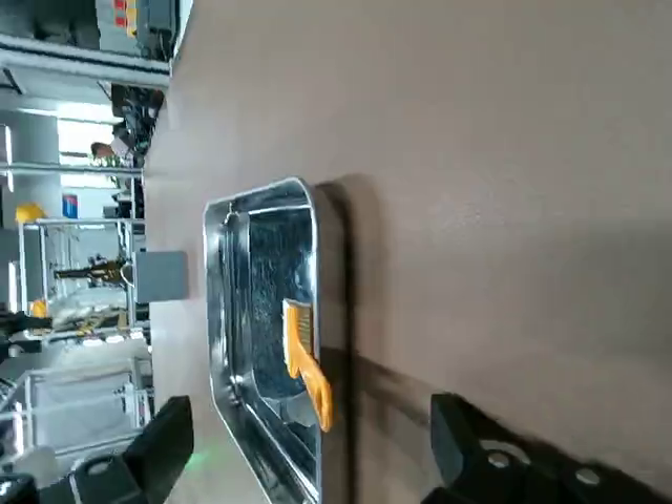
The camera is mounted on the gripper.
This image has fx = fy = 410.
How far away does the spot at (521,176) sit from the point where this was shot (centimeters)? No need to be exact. 11 cm
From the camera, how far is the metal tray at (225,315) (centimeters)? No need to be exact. 42 cm
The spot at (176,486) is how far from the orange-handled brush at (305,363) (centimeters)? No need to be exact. 110 cm
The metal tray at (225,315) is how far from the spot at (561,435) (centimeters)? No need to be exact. 36 cm
